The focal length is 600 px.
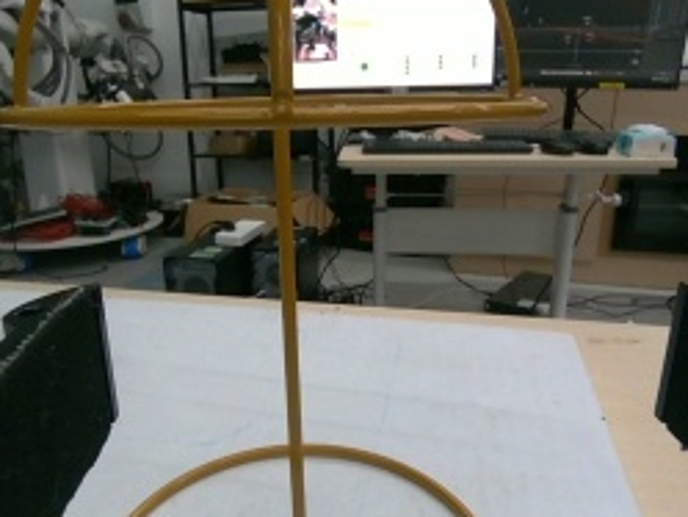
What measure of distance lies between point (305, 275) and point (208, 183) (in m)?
1.691

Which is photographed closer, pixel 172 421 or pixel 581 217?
pixel 172 421

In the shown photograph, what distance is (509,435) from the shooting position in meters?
0.326

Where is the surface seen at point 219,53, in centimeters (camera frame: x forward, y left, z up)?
(334.0, 69.4, 113.6)

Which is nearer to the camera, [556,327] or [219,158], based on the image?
[556,327]

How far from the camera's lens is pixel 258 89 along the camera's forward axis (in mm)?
3184

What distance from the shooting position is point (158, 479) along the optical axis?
28.8 centimetres

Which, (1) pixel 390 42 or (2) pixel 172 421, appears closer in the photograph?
(2) pixel 172 421

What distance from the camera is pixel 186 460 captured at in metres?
0.303

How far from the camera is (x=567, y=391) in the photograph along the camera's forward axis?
37.3 centimetres

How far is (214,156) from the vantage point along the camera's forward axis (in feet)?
10.584

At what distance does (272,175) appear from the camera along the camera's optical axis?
328.9 centimetres

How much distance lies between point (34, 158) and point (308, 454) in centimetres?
317.4

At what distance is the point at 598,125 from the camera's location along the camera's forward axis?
94.40 inches

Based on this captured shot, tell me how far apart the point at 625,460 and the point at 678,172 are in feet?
7.848

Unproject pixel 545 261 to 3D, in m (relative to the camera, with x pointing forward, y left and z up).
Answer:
(2.603, -0.859, -0.013)

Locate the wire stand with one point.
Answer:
[291,360]

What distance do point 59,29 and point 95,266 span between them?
1130 mm
